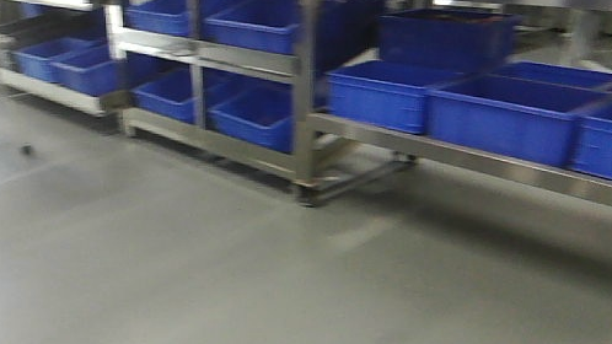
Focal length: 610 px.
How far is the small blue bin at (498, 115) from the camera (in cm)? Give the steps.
Physical size ≈ 46.7 cm
Edges: (429, 104), (576, 128)
Size in the image = √((576 − 429)² + (128 − 104)²) = 149 px
Distance = focal length × physical size ÷ size in the image = 610 × 46.7 ÷ 149 = 191.2 cm
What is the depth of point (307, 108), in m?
2.361
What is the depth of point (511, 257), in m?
2.096
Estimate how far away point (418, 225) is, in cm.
232.5
